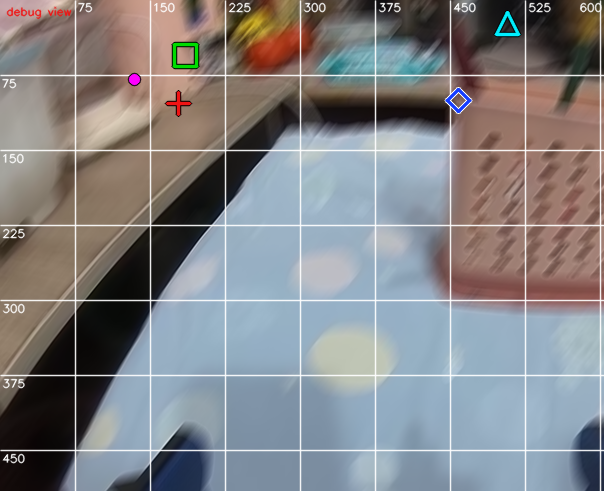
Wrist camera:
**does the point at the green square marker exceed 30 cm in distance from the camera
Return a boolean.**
True

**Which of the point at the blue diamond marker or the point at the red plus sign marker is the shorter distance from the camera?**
That's the point at the blue diamond marker.

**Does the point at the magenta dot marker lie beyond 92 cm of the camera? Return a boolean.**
False

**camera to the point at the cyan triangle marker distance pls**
Approximately 105.4 cm.

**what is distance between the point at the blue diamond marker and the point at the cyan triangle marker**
approx 108.1 cm

